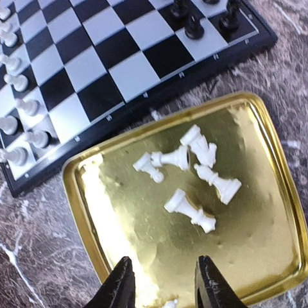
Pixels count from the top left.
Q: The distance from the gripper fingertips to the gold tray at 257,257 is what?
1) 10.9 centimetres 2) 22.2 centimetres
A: 1) 10.9 centimetres
